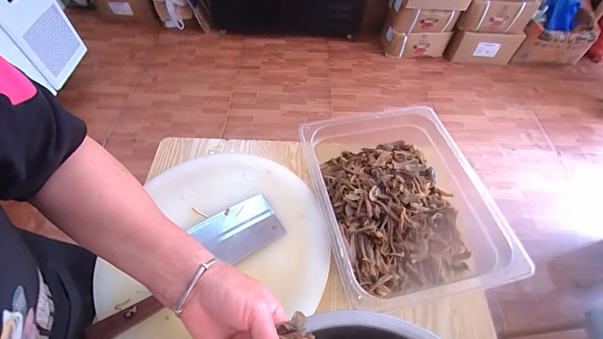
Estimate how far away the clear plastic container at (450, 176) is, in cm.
50.2
